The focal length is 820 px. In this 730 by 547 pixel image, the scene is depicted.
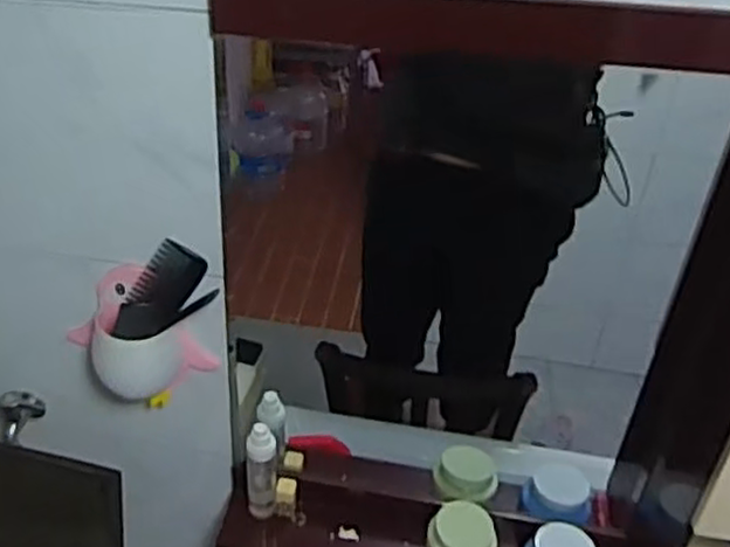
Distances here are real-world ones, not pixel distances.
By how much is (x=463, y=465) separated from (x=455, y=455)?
1.7 centimetres

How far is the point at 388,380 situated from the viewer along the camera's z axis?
1.817m

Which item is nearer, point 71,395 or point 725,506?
point 725,506

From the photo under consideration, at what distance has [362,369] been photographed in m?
1.825

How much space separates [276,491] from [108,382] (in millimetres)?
277

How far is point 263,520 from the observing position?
114.9cm

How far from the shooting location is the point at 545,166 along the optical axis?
4.681 ft

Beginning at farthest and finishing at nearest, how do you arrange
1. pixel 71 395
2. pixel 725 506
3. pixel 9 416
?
pixel 71 395 → pixel 9 416 → pixel 725 506

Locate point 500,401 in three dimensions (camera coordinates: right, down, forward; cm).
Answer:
(28.5, 27.8, 182.2)

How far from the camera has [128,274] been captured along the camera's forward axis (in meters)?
0.962

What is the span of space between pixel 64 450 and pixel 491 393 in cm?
96.6

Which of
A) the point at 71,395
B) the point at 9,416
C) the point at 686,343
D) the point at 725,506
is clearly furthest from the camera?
the point at 71,395

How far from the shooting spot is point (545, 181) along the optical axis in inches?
57.49

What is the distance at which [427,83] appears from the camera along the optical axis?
4.196 ft

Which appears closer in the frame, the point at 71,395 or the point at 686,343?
the point at 686,343

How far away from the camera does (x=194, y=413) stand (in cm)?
123.8

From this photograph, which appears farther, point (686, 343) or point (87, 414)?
point (87, 414)

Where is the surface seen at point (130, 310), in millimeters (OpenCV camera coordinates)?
(-274, 43, 930)

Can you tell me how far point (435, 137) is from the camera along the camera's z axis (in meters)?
1.378

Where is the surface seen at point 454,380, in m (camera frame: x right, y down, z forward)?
(0.190, 0.236, 1.835)

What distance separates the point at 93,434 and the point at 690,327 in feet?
2.691

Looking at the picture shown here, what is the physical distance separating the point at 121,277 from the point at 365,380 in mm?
934

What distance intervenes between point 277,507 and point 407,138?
2.184ft
